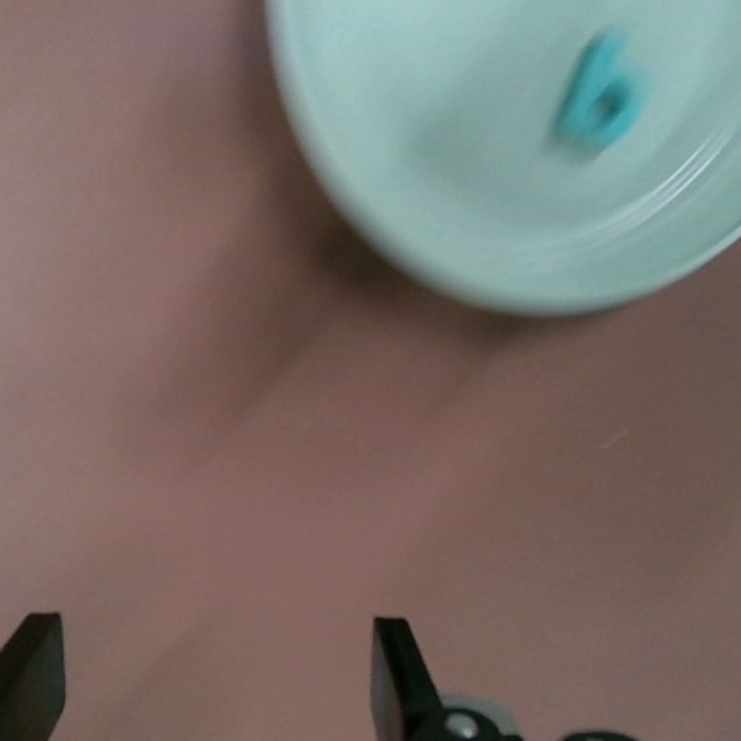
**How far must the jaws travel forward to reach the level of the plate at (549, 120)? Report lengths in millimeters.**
approx. 96 millimetres

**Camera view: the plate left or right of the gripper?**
right

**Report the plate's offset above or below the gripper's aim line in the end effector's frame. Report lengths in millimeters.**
up 140 millimetres

